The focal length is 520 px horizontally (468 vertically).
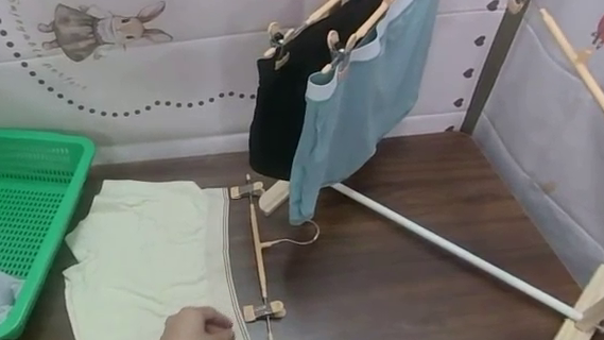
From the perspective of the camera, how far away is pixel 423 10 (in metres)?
0.663

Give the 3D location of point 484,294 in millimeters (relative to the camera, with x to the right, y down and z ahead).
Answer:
(230, 178, 728)

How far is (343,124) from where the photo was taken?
58.8cm

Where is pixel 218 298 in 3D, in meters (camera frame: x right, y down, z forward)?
(-0.110, 0.187, 0.675)

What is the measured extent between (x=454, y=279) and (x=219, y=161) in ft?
1.334

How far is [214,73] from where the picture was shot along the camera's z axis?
2.497 ft

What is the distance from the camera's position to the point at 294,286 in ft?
2.350

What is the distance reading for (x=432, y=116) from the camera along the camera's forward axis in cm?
93.9

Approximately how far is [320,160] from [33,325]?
16.97 inches

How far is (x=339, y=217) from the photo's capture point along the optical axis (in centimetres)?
81.2

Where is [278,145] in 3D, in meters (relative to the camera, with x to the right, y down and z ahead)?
(-0.028, -0.032, 0.602)

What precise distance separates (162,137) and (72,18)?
0.889ft

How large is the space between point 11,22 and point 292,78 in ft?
1.229

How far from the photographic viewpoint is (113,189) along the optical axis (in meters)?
0.779

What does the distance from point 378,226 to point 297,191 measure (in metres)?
0.245

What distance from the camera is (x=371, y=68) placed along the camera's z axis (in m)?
0.580

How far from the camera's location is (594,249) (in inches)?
30.93
